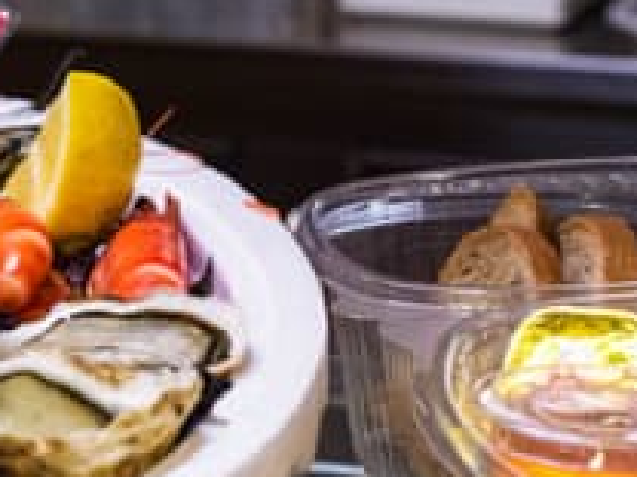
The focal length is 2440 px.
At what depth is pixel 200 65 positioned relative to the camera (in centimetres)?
265

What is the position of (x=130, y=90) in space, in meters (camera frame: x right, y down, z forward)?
(-0.10, -0.08, 1.23)

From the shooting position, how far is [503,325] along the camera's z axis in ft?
3.46

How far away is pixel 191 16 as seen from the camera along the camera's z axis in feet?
9.08

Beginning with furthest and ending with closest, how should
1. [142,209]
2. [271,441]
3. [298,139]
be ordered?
[298,139] > [142,209] > [271,441]

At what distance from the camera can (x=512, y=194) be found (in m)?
1.22

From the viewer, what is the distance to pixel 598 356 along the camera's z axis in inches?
40.6

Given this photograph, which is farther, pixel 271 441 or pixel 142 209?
pixel 142 209

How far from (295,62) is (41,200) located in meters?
1.52

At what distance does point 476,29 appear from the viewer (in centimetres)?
272

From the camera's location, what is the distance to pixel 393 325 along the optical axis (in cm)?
114

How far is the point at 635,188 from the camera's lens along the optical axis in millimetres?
1254

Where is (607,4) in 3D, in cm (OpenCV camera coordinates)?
(33, -27, 288)

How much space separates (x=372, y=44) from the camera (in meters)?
2.64

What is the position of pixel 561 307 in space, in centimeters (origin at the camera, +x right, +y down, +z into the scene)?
(10, 3, 107)

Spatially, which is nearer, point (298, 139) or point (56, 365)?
point (56, 365)

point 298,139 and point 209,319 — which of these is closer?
point 209,319

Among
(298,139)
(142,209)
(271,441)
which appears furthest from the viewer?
(298,139)

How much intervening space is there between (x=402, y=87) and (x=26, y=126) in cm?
142

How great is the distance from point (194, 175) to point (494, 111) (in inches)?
55.1

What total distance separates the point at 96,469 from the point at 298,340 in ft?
0.50

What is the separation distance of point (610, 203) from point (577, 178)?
2cm

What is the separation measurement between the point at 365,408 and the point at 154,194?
0.15 meters
